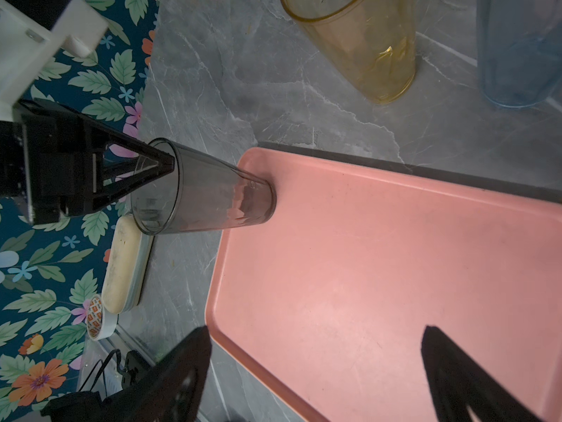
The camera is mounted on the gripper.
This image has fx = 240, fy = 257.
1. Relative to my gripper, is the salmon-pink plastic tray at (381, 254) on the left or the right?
To center on the salmon-pink plastic tray, the arm must translate right.
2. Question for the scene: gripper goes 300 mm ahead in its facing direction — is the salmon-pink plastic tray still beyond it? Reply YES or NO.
NO
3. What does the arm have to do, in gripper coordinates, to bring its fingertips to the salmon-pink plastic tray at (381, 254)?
The fingertips will meet the salmon-pink plastic tray at (381, 254) after a gripper-frame move of 74 mm right, 64 mm down and 137 mm forward.
